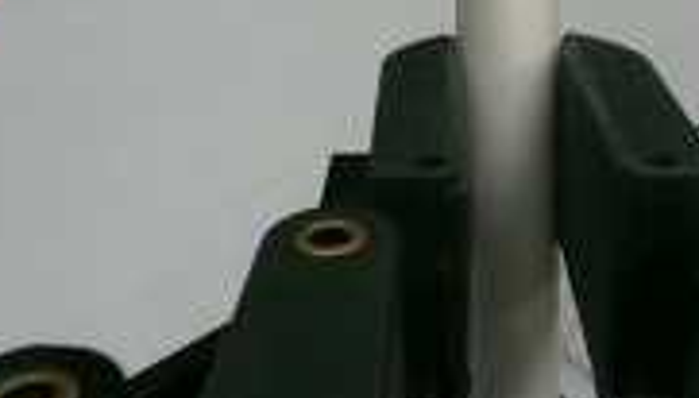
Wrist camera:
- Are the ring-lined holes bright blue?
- No, their rims are brassy gold.
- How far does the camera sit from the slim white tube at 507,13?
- roughly 102 millimetres
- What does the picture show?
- Dark gripper jaws on either side of an upright white tube, with dark linkage parts with brassy-rimmed holes at the lower left.
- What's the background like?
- It is a plain, pale grey surface.
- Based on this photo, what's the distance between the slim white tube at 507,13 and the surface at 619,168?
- roughly 32 millimetres
